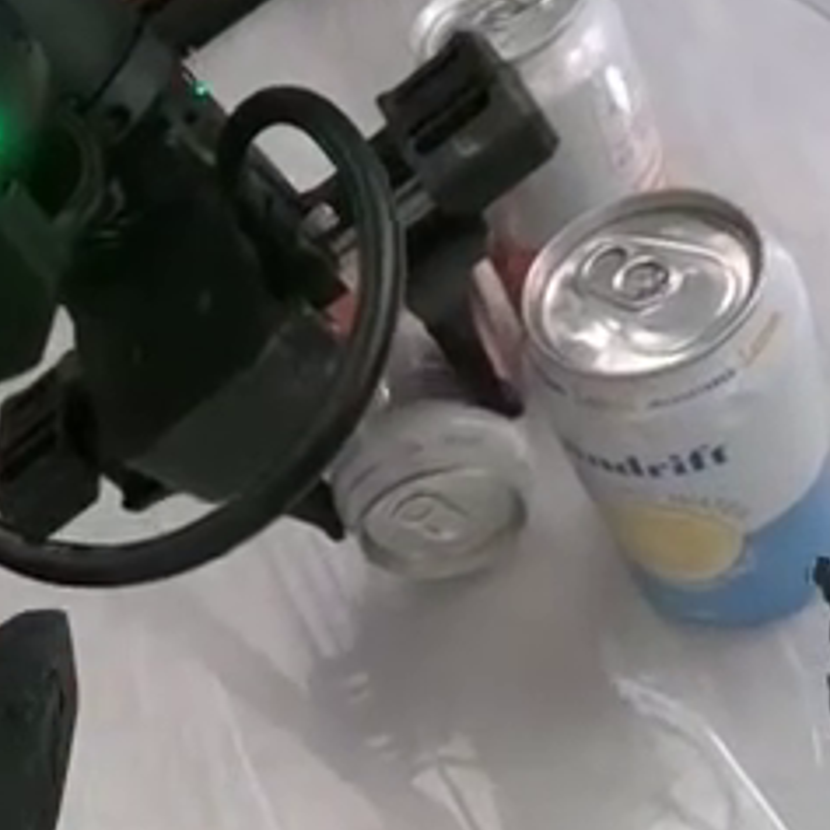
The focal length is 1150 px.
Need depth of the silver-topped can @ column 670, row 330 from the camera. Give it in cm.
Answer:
The silver-topped can @ column 670, row 330 sits about 24.5 centimetres away.
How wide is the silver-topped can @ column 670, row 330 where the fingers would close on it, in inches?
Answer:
Probably around 2.3 inches.
